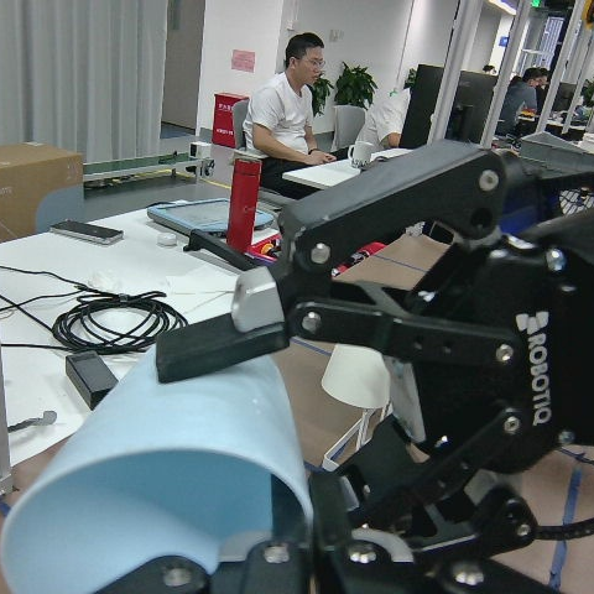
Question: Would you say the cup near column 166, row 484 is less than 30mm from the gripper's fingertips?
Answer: No.

